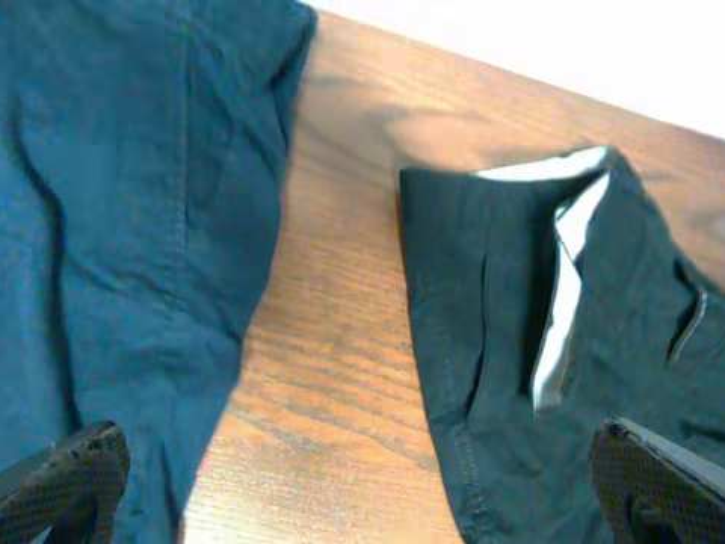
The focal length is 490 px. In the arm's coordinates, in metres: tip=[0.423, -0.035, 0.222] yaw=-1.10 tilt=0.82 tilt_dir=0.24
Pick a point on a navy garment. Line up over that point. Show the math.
Navy garment: pixel (27, 227)
Where the gripper would land: (267, 444)
Error right in the image ~ -0.133 m
Error up in the image ~ 0.102 m
Image right, in the arm's axes = (cos(yaw), sin(yaw)) = (cos(-1.10), sin(-1.10)) = (0.454, -0.891)
Image up, in the arm's axes = (-sin(yaw), cos(yaw)) = (0.891, 0.454)
Move = error right * image right + error up * image up = -0.133 * (0.454, -0.891) + 0.102 * (0.891, 0.454) = (0.030, 0.165) m
New position = tip + move = (0.423, -0.035) + (0.030, 0.165) = (0.453, 0.130) m
Distance to move = sqrt(0.030**2 + 0.165**2) = 0.168 m
Lined up before moving (within 0.02 m)? 0.168 >= 0.02, so no
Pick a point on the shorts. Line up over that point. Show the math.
Shorts: pixel (600, 348)
Where the gripper would land: (267, 444)
Error right in the image ~ 0.248 m
Error up in the image ~ 0.073 m
Image right, in the arm's axes = (cos(yaw), sin(yaw)) = (cos(-1.10), sin(-1.10)) = (0.454, -0.891)
Image up, in the arm's axes = (-sin(yaw), cos(yaw)) = (0.891, 0.454)
Move = error right * image right + error up * image up = 0.248 * (0.454, -0.891) + 0.073 * (0.891, 0.454) = (0.178, -0.188) m
New position = tip + move = (0.423, -0.035) + (0.178, -0.188) = (0.601, -0.223) m
Distance to move = sqrt(0.178**2 + (-0.188)**2) = 0.259 m
Lined up before moving (within 0.02 m)? 0.259 >= 0.02, so no
